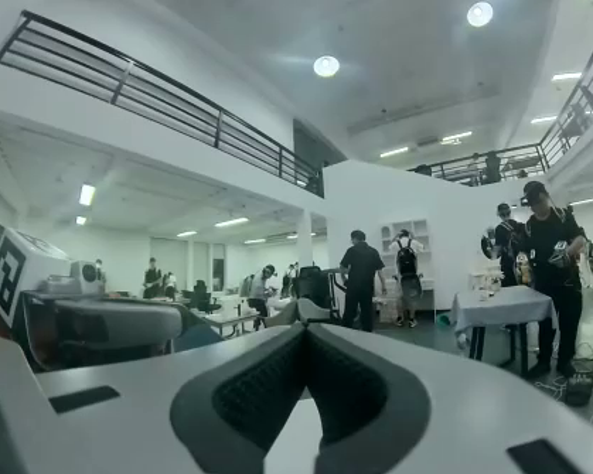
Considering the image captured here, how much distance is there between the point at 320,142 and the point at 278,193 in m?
4.019

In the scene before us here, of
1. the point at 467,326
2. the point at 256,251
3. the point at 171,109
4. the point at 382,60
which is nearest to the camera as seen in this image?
the point at 467,326

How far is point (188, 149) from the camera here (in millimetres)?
3009

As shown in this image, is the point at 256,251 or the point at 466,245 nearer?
the point at 466,245

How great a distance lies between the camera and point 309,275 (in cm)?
377.4

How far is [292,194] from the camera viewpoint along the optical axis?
490.4 cm

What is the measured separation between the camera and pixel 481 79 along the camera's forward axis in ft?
15.176

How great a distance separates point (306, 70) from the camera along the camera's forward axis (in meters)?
4.912

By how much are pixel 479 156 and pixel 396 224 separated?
14.456 feet

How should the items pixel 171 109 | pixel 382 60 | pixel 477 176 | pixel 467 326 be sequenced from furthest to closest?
pixel 477 176 → pixel 382 60 → pixel 171 109 → pixel 467 326

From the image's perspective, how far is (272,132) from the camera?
5122mm

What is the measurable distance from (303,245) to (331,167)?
7.802ft

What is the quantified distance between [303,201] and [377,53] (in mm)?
4663

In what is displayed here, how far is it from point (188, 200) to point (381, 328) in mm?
4978

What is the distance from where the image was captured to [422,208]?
4.527 m

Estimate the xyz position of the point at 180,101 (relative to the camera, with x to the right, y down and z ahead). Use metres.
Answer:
(-2.030, -2.293, 3.004)

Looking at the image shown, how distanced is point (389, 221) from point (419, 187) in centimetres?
110.6

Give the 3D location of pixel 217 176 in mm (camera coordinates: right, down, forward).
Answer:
(-1352, -1014, 3418)

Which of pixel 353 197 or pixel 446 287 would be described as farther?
pixel 353 197

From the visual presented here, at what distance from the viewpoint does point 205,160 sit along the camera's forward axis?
323.6 centimetres

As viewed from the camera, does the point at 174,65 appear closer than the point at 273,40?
Yes

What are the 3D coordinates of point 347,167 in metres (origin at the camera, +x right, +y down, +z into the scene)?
(1.403, -1.896, 5.575)

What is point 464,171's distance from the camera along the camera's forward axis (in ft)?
19.033
